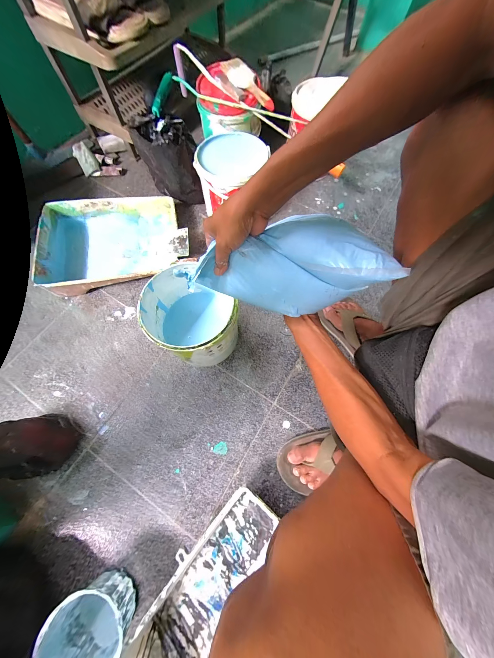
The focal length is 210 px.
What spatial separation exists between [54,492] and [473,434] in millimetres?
698

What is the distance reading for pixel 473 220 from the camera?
251 mm

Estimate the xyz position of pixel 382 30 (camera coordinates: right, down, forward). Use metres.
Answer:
(0.624, -1.371, 0.970)

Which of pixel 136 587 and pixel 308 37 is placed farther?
pixel 308 37

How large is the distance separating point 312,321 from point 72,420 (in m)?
0.580

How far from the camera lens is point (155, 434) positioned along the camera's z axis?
483 mm

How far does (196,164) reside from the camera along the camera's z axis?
515mm

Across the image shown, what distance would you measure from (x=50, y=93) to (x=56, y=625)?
4.417ft

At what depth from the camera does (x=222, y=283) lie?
1.094 feet

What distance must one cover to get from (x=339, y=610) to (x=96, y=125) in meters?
1.250

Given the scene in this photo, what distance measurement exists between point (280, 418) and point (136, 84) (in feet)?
4.070

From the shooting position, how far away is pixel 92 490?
44.7 centimetres

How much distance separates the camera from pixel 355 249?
260 mm

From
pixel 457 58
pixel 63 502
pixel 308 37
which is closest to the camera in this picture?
pixel 457 58

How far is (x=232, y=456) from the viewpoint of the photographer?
46.8cm

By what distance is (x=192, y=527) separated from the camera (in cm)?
42.7

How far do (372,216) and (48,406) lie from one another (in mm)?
1083

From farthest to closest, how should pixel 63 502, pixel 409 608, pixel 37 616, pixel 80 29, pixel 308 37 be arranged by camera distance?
pixel 308 37, pixel 80 29, pixel 63 502, pixel 37 616, pixel 409 608

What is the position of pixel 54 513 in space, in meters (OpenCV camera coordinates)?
(-0.394, 0.377, 0.432)

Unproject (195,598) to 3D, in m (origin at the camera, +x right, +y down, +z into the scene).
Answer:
(-0.094, 0.495, 0.388)

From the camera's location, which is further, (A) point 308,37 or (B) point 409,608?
(A) point 308,37

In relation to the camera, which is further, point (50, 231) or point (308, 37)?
point (308, 37)

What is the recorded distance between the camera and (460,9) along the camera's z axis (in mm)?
166
